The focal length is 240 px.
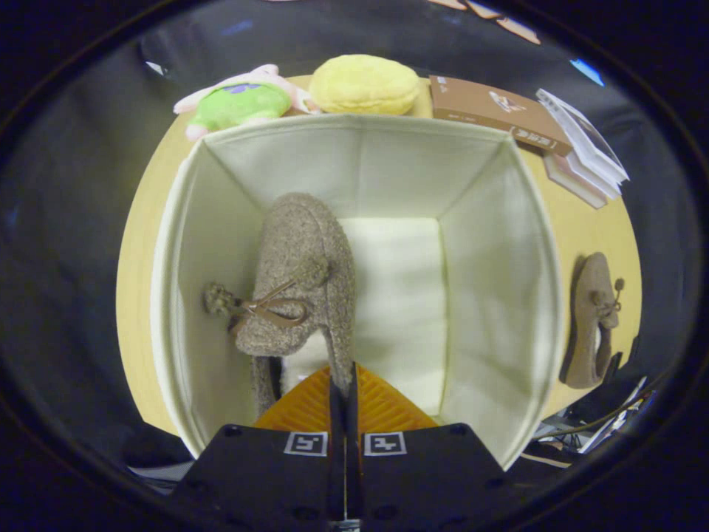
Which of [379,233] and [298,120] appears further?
[379,233]

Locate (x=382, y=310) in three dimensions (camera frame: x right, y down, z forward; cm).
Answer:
(2.9, 5.1, 23.7)

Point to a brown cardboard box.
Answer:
(494, 111)

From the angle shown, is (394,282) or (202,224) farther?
(394,282)

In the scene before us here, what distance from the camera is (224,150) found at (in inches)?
4.78

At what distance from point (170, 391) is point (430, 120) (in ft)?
0.715

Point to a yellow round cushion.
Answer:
(364, 83)

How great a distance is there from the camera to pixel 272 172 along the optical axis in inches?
6.23

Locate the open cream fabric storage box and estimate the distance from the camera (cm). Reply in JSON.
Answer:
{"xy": [498, 244], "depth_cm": 14.6}

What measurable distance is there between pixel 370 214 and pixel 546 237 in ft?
0.591

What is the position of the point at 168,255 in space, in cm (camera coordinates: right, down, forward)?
(-9.0, -0.7, 9.2)

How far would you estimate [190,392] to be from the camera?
8.6 centimetres

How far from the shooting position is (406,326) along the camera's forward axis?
9.15 inches

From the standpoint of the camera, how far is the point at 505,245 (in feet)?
0.452

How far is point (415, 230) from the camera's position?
25.7 cm

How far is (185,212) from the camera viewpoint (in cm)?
10.3

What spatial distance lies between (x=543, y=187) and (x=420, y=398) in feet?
1.380

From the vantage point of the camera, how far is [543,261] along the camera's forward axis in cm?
10.0

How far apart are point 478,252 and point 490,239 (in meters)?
0.022

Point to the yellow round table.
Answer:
(140, 244)

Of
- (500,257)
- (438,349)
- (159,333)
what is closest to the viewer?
(159,333)
